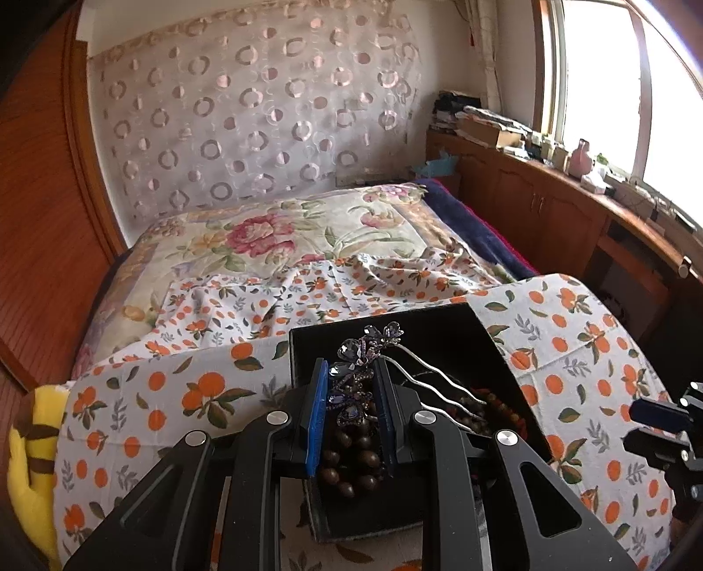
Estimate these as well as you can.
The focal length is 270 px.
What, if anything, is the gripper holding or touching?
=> The gripper appears to have a jewelled hair ornament with pale metal prongs between its jaws.
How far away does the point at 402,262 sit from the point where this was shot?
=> 0.745 meters.
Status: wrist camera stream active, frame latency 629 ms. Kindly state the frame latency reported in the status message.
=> The reported frame latency is 629 ms.
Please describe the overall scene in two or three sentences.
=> The photo shows a bedroom with a bed spread with floral and orange-patterned fabrics, and a wall hanging of circles behind it. Wooden cabinets topped with assorted items stand beneath a bright window on the right. In the foreground, dark gripper jaws are positioned at an open black box containing beads and a jewelled ornament.
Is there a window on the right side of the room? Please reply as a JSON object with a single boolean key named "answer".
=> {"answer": true}
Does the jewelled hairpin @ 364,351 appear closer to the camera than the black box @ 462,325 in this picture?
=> Yes.
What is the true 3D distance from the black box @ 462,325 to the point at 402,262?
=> 0.580 meters.
